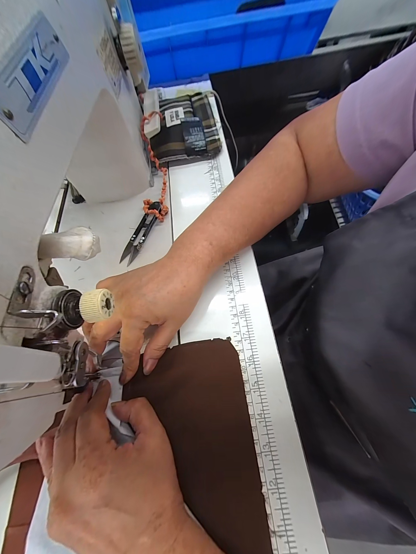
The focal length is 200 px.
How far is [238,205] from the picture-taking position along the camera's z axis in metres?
0.226

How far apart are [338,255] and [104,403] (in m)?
0.286

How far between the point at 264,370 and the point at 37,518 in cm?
23.1

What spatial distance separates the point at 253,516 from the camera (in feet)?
0.535

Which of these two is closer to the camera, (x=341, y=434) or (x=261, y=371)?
(x=261, y=371)

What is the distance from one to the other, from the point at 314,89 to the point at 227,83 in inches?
9.69

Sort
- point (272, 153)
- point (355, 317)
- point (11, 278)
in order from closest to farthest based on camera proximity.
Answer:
point (11, 278), point (355, 317), point (272, 153)

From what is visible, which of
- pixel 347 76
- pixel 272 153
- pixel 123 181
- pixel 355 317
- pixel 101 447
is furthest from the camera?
pixel 347 76

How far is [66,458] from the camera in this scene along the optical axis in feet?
0.469

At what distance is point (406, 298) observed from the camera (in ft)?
0.576

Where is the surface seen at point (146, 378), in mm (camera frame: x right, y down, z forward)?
(-65, 107, 208)

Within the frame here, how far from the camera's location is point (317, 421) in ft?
1.069

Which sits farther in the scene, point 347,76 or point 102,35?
point 347,76

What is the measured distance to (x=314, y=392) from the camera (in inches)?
14.59

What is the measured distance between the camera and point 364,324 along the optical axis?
20.5cm

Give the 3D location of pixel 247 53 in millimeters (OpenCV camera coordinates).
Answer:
(91, -518, 458)

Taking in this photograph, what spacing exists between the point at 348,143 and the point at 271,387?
26.0 centimetres

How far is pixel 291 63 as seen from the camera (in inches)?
19.53

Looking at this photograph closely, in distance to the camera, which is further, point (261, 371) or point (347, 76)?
point (347, 76)

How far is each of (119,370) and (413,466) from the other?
26.8 cm

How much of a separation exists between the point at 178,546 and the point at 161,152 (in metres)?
0.446

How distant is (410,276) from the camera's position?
17.6 cm

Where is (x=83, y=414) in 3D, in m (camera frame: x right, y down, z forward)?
(-0.103, 0.114, 0.164)
